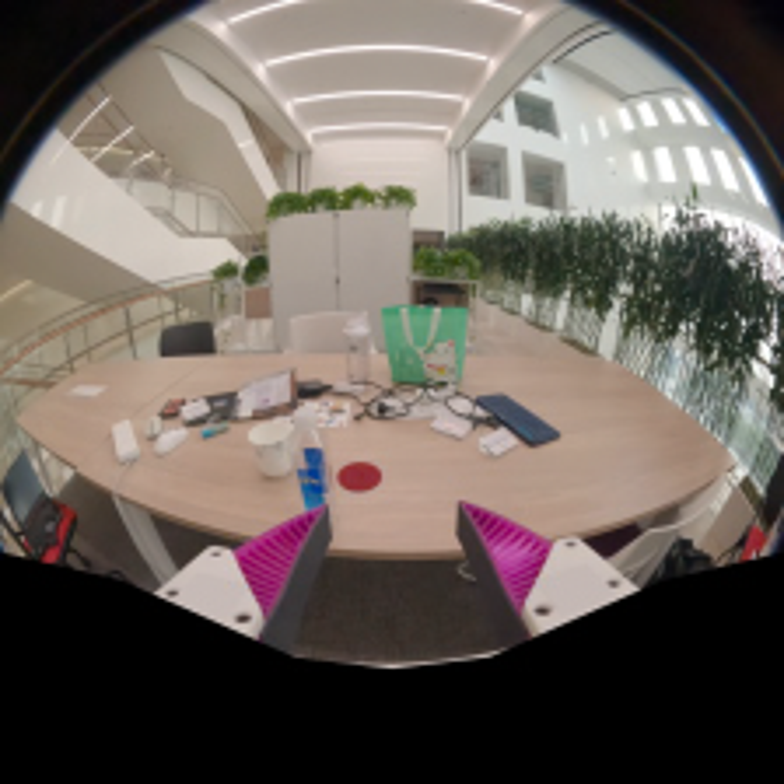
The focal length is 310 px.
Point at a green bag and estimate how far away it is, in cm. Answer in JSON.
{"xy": [428, 341], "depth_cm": 96.8}
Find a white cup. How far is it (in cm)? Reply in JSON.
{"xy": [274, 449], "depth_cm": 55.0}
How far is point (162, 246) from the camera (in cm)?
354.1
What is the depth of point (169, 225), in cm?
359.4
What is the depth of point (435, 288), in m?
3.454
